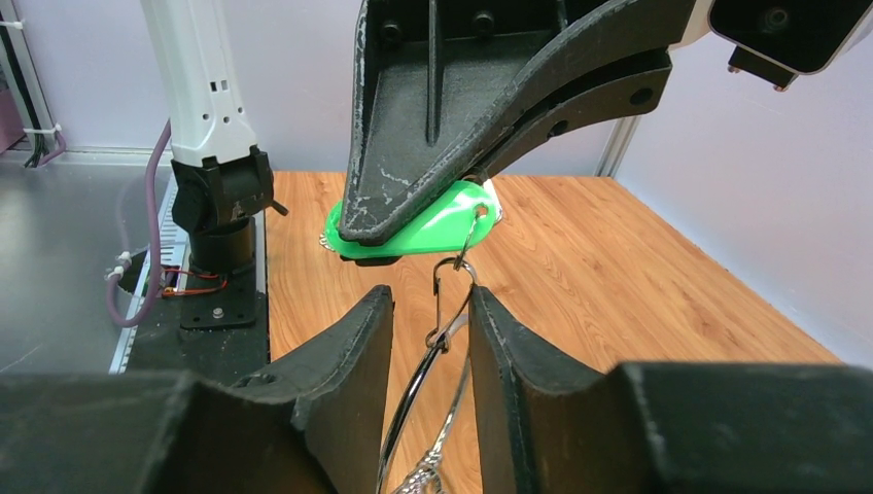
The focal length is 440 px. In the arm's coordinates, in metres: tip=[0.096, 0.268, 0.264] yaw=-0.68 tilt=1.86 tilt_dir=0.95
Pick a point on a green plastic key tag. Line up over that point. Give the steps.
Green plastic key tag: pixel (434, 232)
Spot straight below the gripper: (414, 297)
Offset right in the image ≈ 0.000 m
Offset up in the image ≈ -0.014 m, after correcting for the viewing angle (in raw pixels, the point is above the landing spot)
Image right, in the arm's axes = (cos(yaw), sin(yaw)) = (cos(-0.68), sin(-0.68)) = (0.778, -0.629)
Image up, in the arm's axes = (-sin(yaw), cos(yaw)) = (0.629, 0.778)
Move = offset right × image right + offset up × image up = 0.000 × (0.778, -0.629) + (-0.014) × (0.629, 0.778) = (-0.009, -0.011) m
Target = tip + move = (0.096, 0.268) + (-0.009, -0.011) = (0.087, 0.257) m
Length of the move = √((-0.009)² + (-0.011)²) = 0.014 m
Already lined up (within 0.02 m)? 0.014 < 0.02, so yes
